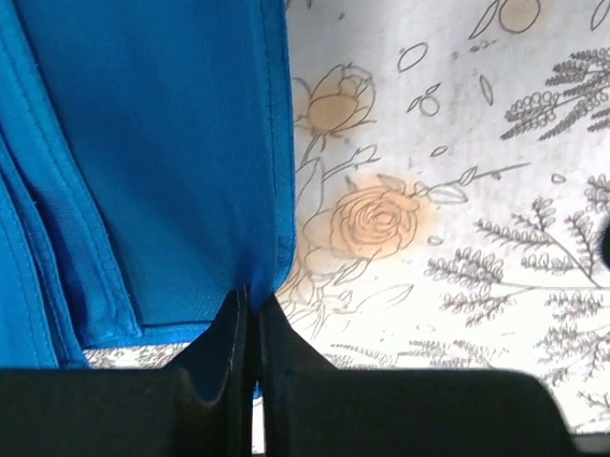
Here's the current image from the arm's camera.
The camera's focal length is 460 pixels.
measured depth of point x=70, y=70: 12 centimetres
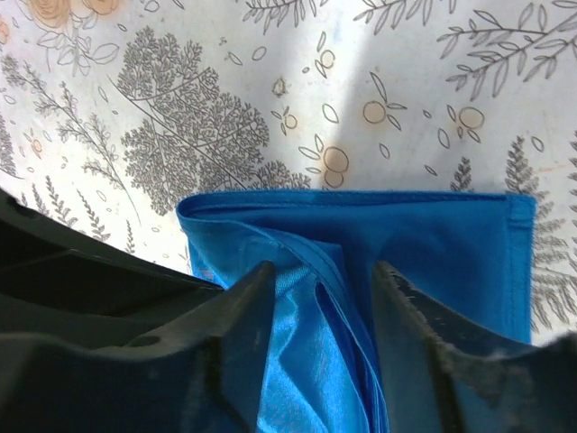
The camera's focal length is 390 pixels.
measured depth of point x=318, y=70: 15 centimetres
